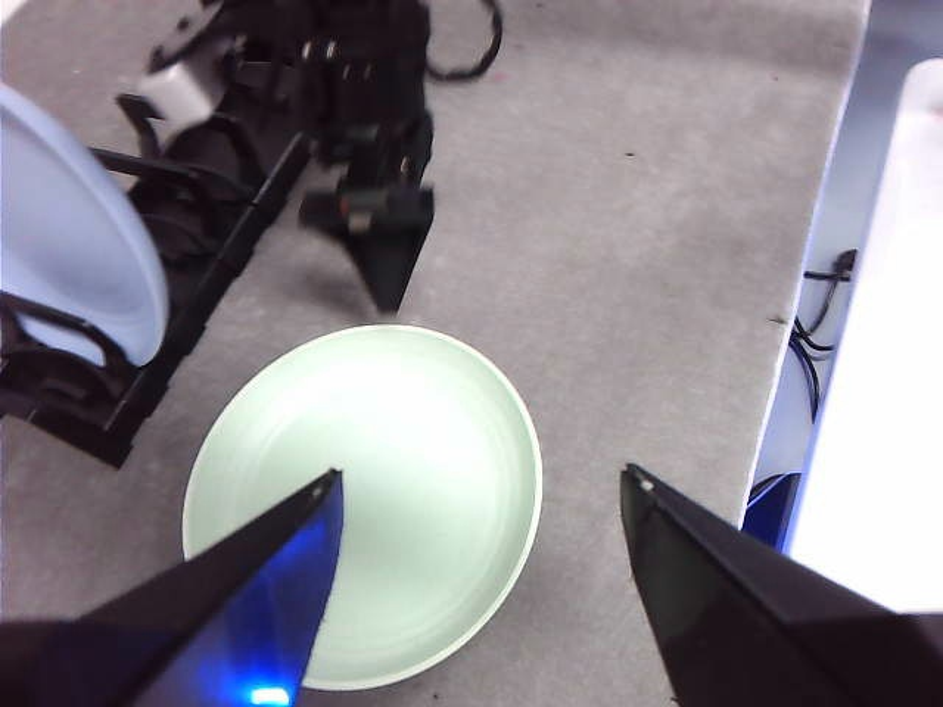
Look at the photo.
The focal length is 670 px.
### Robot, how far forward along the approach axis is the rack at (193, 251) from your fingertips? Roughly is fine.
0.36 m.

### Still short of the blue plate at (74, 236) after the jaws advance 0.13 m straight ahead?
Yes.

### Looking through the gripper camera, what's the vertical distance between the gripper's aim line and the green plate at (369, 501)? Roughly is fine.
Down 0.15 m.

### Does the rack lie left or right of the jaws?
Left.

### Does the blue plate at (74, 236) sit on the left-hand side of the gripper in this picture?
Yes.

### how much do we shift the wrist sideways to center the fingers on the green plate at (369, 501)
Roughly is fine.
Left 0.07 m.

